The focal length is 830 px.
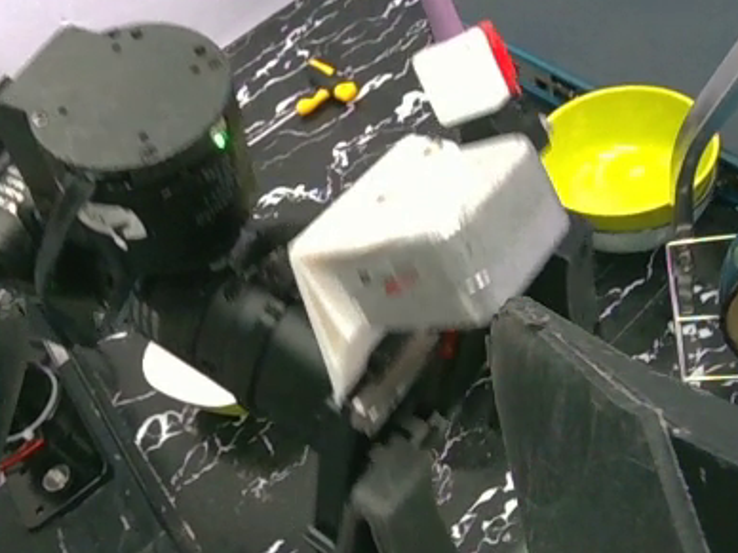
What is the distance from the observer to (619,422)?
0.315 feet

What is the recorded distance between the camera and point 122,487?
56.5 centimetres

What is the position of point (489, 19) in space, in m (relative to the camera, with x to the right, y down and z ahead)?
(0.103, -0.222, 0.708)

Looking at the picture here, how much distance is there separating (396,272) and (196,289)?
0.10 m

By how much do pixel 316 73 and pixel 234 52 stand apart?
0.14 metres

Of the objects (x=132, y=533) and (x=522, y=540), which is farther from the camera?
(x=132, y=533)

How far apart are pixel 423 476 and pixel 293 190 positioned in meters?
0.52

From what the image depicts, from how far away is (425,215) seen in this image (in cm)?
17.2

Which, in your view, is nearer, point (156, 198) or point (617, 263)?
point (156, 198)

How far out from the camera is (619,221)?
504mm

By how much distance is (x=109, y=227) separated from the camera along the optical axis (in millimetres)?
225

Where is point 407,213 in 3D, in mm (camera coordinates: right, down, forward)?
(8, -13, 175)

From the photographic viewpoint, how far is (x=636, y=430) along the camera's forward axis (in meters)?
0.09

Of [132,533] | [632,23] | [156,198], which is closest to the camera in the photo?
[156,198]

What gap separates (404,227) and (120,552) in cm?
44.2

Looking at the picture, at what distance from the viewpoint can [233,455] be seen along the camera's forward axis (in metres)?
0.56

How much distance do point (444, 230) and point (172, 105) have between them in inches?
3.41

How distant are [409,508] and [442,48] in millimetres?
110

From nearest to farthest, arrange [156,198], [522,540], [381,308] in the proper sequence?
[381,308], [156,198], [522,540]

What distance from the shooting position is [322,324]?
19.8 cm

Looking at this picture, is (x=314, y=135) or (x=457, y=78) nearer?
(x=457, y=78)

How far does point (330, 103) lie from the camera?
76.4 cm

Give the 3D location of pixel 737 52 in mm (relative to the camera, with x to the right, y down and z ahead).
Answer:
(168, -104, 387)
